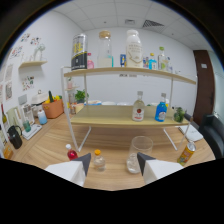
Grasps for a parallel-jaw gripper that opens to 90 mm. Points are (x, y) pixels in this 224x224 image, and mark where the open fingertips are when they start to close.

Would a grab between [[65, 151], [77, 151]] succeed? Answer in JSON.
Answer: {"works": true}

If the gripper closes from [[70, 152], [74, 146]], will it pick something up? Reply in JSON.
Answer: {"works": false, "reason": "finger_hits_object"}

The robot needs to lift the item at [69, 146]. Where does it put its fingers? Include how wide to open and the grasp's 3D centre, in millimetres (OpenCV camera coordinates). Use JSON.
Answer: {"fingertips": [[66, 151], [75, 151]], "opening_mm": 36, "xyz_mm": [-147, 140, 264]}

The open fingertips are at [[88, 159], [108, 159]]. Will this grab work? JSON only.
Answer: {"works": true}

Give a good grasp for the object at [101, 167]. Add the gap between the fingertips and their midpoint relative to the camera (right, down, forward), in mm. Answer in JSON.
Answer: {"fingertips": [[91, 159], [106, 157]], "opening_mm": 47, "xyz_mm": [-42, 145, 244]}

